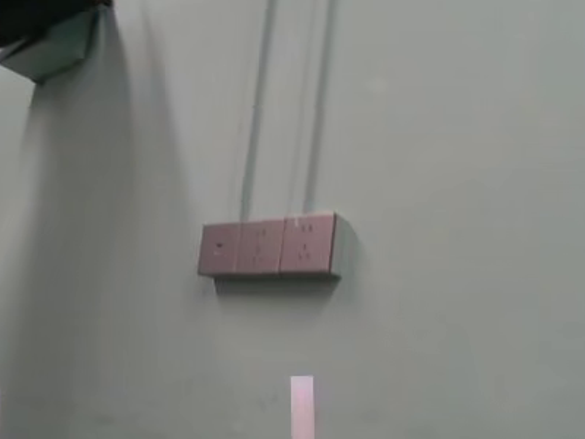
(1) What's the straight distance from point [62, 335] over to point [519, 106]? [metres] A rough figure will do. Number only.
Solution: 1.0
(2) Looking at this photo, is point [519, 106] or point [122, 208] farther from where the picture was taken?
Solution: point [122, 208]
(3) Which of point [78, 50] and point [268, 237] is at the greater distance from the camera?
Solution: point [78, 50]
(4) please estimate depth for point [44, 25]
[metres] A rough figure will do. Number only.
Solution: 1.4
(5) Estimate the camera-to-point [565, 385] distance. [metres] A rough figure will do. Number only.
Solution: 0.6
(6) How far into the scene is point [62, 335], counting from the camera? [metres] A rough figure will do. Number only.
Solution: 1.2
